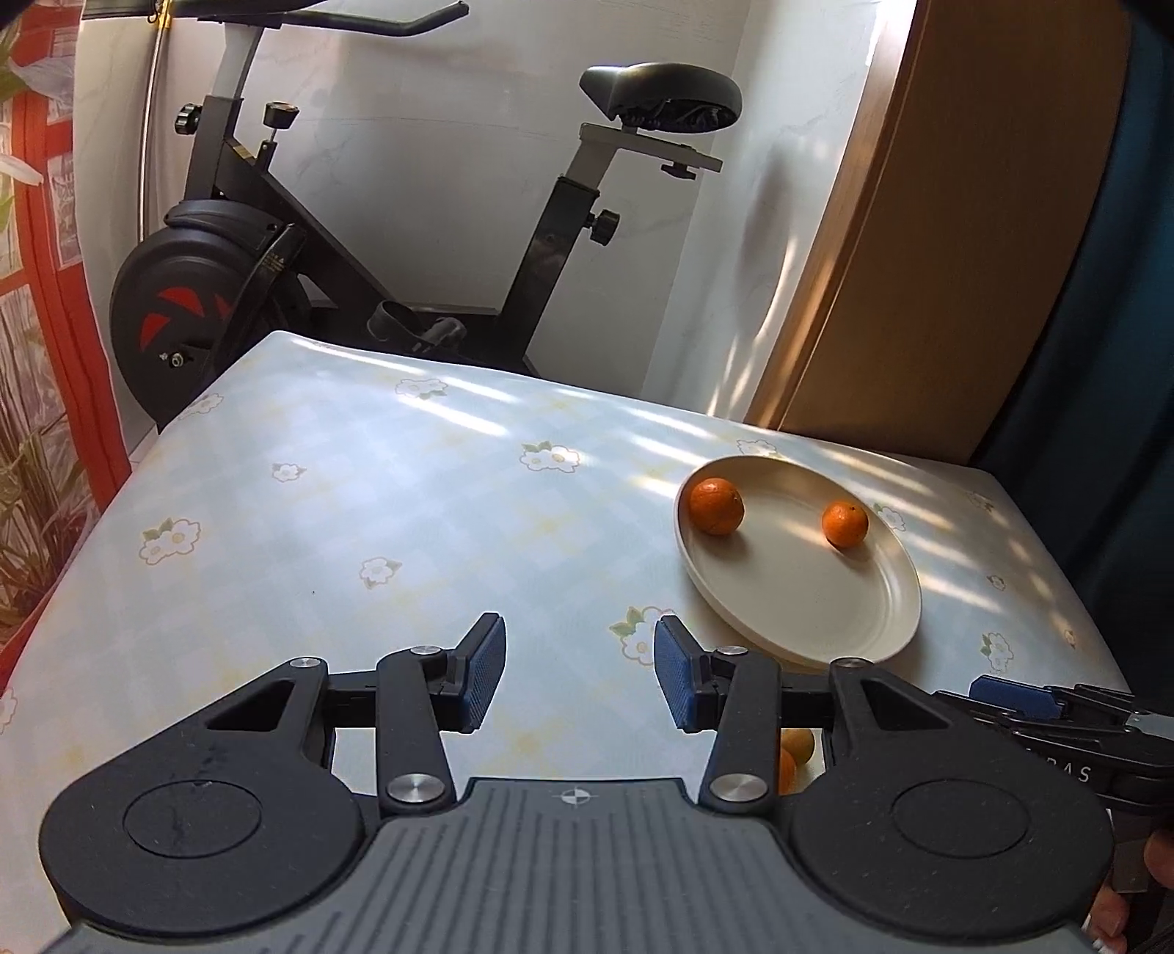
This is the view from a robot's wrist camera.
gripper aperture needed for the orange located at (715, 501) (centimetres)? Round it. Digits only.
4

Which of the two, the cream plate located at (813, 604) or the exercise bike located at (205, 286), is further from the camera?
exercise bike

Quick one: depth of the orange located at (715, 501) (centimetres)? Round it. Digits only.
36

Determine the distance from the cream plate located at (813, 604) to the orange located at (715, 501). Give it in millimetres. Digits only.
100

